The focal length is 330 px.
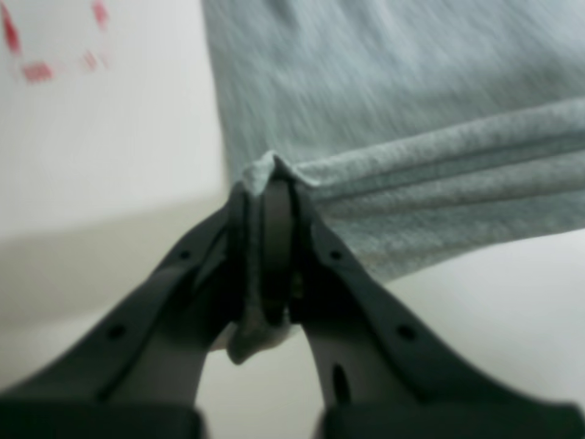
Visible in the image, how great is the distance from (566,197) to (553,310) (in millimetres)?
71

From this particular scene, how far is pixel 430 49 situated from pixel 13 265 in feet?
1.11

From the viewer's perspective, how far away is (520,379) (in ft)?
0.70

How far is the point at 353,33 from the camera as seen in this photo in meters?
0.24

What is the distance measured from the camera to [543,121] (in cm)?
20.1

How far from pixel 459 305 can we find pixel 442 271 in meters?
0.03

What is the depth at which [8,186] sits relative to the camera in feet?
0.78

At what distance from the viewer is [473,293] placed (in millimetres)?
220

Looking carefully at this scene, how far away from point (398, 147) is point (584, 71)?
133 millimetres

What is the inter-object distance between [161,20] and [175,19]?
1.1 centimetres

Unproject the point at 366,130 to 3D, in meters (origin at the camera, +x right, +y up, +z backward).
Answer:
(0.049, 0.059, -0.227)

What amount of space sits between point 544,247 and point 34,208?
0.35 meters

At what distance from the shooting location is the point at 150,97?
24.1cm

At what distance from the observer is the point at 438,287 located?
0.21 m

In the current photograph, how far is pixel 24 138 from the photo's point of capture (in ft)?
0.80

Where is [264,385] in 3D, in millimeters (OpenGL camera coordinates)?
(-19, -110, -217)

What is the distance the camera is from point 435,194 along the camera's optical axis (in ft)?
0.66

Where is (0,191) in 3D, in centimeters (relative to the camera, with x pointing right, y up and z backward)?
(-22.8, 2.2, -23.9)
